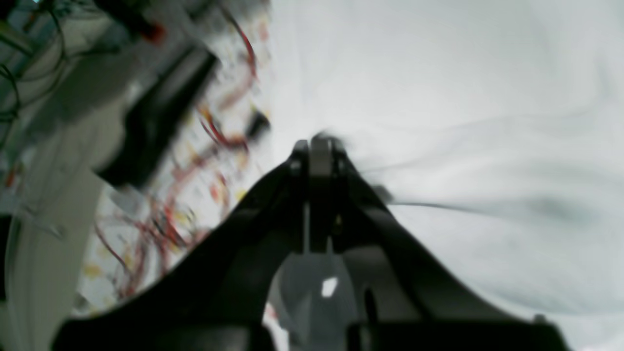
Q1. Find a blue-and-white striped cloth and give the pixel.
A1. This photo doesn't show any blue-and-white striped cloth.

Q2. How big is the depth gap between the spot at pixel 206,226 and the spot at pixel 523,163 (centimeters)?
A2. ~9.1cm

